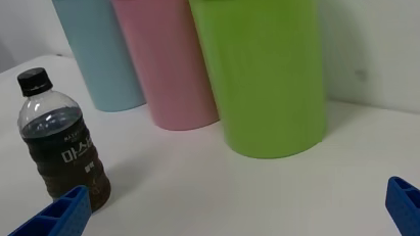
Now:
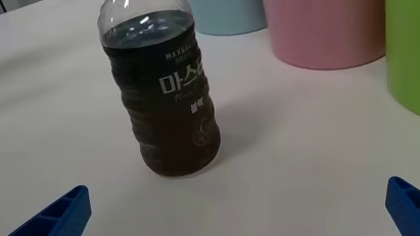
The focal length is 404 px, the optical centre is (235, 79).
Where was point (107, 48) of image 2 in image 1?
[25, 138]
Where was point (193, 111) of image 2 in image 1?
[87, 171]
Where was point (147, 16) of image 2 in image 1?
[50, 114]
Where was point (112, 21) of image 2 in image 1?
[27, 120]
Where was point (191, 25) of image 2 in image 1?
[80, 116]
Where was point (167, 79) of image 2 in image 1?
[66, 153]
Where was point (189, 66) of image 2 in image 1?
[81, 143]
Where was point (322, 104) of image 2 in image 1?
[181, 155]
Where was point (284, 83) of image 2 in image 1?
[158, 143]
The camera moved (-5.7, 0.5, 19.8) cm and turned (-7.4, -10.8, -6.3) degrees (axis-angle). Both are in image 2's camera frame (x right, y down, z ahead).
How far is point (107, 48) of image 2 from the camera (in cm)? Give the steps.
Match in image 1: (25, 138)
Lens distortion: small
With the camera's turn undone = (25, 138) rotated by (7.4, 10.8, 6.3) degrees = (113, 65)
Disparity in y = 65 - 48 = 17 px
Pixels from centre = 65 - 79 = -14 px
Depth = (focal length * move down - pixels from centre * move ahead) / disparity = (404 * 0.5 - (-14) * 19.8) / 17 = (202 - (-277.2)) / 17 = 479.2 / 17 = 28.2 cm
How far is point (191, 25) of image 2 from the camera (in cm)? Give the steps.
Match in image 1: (80, 116)
Lens distortion: small
With the camera's turn undone = (80, 116) rotated by (7.4, 10.8, 6.3) degrees = (162, 51)
Disparity in x = 162 - 191 = -29 px
Pixels from centre = 162 - 235 = -73 px
Depth = (focal length * move right - pixels from centre * move ahead) / disparity = (404 * (-5.7) - (-73) * 19.8) / (-29) = (-2302.8 - (-1445.4)) / (-29) = -857.4 / (-29) = 29.6 cm
